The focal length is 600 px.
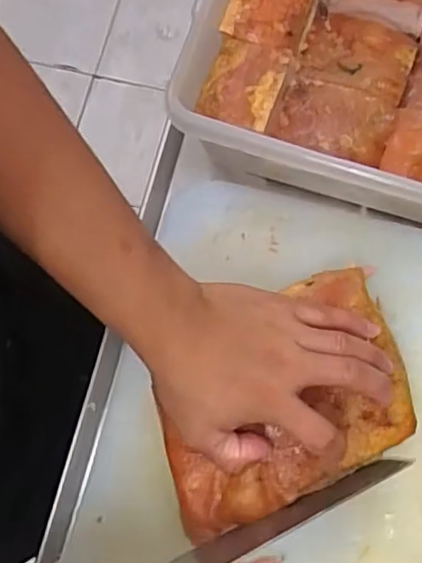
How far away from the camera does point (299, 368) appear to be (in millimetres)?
362

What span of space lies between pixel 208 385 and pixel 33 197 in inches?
5.60

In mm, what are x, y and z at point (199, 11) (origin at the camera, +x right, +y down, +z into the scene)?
(-5, -196, 447)

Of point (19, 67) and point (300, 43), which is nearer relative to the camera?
point (19, 67)

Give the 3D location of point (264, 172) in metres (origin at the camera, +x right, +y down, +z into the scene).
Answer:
(0.047, -0.090, 0.496)

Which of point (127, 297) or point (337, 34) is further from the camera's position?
point (337, 34)

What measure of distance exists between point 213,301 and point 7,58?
0.570ft

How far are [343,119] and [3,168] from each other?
0.838 ft

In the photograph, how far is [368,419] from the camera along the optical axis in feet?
1.28

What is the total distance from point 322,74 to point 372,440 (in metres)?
0.28

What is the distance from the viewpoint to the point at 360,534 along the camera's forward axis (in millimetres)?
423

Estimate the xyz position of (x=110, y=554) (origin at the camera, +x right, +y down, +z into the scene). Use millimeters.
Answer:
(-68, 195, 433)

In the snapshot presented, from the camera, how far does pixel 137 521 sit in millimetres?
439

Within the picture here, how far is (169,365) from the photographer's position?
363 millimetres

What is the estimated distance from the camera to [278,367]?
0.36m

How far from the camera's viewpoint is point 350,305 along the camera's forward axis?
40.2 cm

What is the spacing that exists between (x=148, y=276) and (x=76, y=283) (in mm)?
41

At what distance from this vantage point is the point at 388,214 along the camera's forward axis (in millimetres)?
485

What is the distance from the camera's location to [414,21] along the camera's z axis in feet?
1.53

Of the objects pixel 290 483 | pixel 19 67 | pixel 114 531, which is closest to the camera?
pixel 19 67

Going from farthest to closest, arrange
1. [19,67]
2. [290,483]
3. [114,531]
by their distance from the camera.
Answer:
[114,531], [290,483], [19,67]

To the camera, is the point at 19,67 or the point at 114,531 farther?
the point at 114,531

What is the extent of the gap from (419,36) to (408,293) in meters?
0.21
